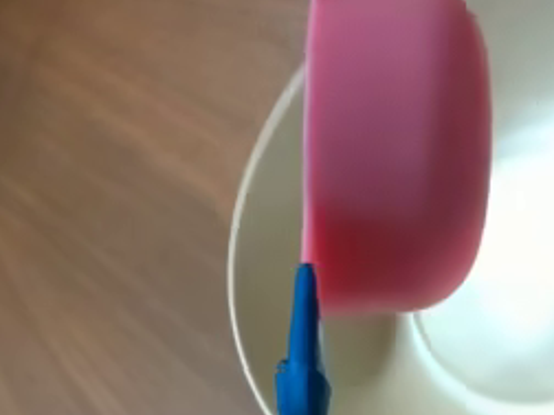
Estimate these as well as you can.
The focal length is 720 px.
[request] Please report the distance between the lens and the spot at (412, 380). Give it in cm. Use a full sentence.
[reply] The range from the camera to the spot at (412, 380) is 26.0 centimetres.
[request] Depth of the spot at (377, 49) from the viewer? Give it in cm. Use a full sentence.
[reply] The spot at (377, 49) sits 13.0 centimetres from the camera.
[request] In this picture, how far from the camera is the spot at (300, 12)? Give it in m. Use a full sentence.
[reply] The spot at (300, 12) has a depth from the camera of 0.427 metres.
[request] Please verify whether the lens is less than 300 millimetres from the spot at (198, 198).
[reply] Nope.
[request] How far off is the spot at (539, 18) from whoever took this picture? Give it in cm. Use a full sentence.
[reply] The camera sees the spot at (539, 18) at a depth of 22.6 centimetres.
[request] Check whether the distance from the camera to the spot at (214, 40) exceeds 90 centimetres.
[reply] Nope.
